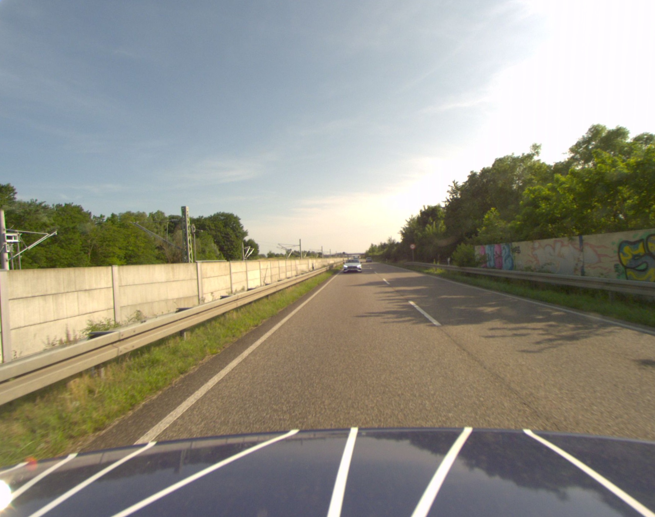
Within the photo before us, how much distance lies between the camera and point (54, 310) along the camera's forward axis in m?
13.8

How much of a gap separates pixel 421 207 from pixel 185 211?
37.3 m

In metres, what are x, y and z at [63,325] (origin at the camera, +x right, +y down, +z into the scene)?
(-10.26, 2.65, 14.16)

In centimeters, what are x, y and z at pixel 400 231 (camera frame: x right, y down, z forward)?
(1439, -518, 6345)

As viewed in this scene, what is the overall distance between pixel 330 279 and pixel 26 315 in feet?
53.3

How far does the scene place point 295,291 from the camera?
1542 centimetres

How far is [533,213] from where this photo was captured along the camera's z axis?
1615cm

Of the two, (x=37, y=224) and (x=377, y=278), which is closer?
(x=377, y=278)

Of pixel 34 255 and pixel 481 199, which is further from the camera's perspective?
pixel 34 255

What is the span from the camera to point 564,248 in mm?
13342

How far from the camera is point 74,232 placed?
57.6m

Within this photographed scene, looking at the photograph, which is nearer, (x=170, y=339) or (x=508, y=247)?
(x=170, y=339)

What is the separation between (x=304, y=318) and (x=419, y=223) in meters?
47.0

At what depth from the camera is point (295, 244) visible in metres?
73.6

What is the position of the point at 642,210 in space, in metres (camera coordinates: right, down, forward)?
(11.43, -1.72, 11.21)

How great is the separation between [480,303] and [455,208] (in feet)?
104

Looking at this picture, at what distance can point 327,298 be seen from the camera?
14122 millimetres

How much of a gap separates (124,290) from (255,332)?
12692 mm

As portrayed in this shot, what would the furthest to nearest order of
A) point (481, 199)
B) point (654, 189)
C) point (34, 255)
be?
1. point (34, 255)
2. point (481, 199)
3. point (654, 189)

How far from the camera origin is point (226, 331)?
759cm

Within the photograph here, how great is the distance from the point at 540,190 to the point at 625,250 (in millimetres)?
7553

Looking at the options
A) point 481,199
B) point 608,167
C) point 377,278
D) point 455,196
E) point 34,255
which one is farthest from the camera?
point 34,255

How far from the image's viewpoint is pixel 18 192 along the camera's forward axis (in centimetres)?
7998
